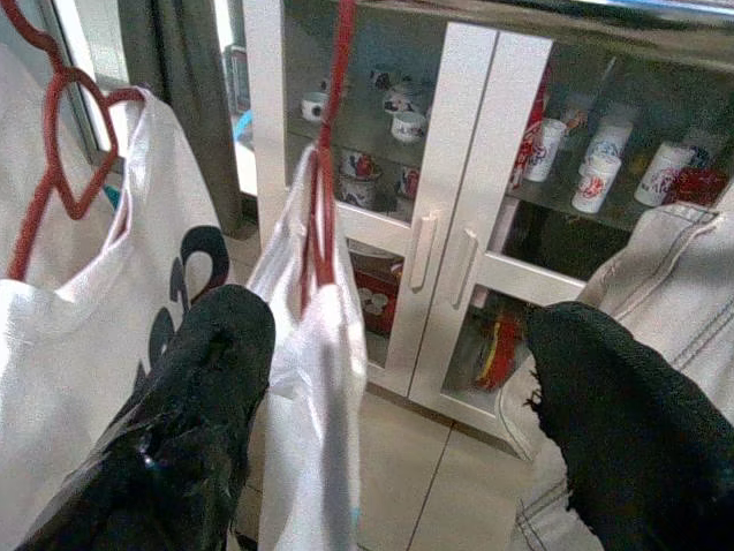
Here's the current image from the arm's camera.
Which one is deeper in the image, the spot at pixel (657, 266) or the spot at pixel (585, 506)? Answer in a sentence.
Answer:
Measured from the camera, the farther of the spot at pixel (585, 506) and the spot at pixel (657, 266) is the spot at pixel (657, 266).
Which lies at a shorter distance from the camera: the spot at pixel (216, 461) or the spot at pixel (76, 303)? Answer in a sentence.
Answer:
Between the spot at pixel (216, 461) and the spot at pixel (76, 303), the one closer to the camera is the spot at pixel (216, 461).
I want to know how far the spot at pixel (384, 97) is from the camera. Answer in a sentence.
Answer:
From the lens, the spot at pixel (384, 97) is about 779mm away.
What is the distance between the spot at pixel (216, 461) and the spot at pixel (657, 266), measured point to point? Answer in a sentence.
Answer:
The Euclidean distance from the spot at pixel (216, 461) to the spot at pixel (657, 266) measures 268mm.
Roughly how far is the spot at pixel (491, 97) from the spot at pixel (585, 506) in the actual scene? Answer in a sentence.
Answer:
Taking depth into account, the spot at pixel (491, 97) and the spot at pixel (585, 506) are 596mm apart.
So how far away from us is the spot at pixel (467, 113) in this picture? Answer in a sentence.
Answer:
The spot at pixel (467, 113) has a depth from the camera of 621mm.
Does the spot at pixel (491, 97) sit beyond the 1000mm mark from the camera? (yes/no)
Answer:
no
